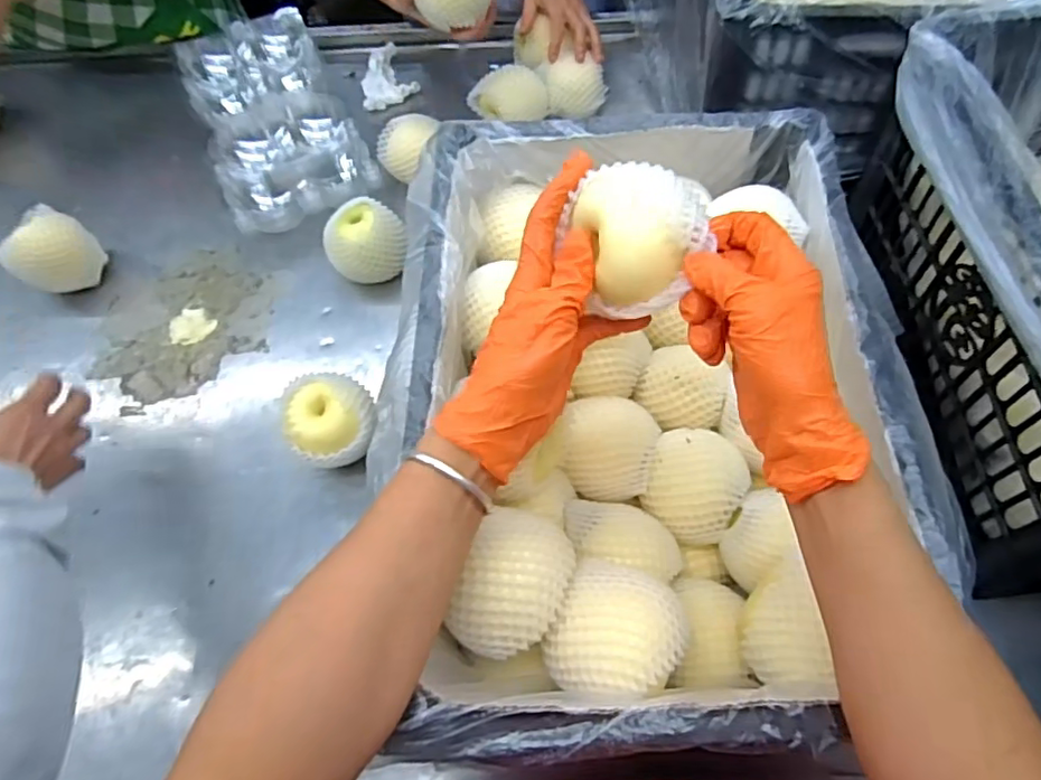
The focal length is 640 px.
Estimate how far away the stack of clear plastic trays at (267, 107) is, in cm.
90.3
